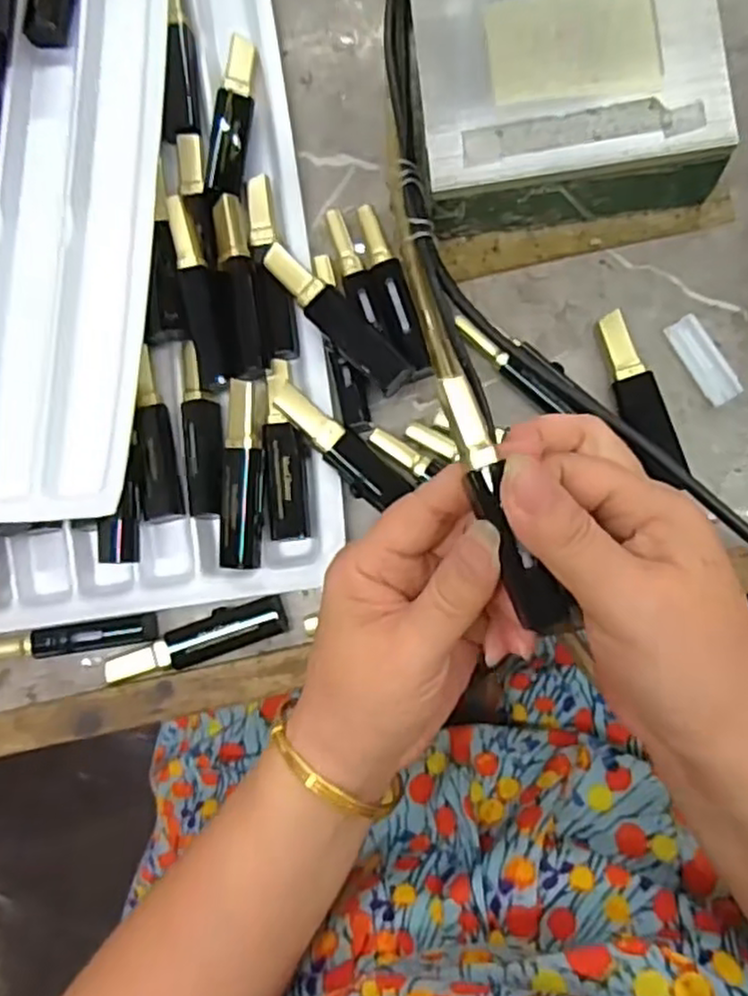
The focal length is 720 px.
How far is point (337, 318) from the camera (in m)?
0.313
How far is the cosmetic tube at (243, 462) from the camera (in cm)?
32.0
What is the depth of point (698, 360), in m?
0.318
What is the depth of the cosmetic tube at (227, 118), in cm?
34.4
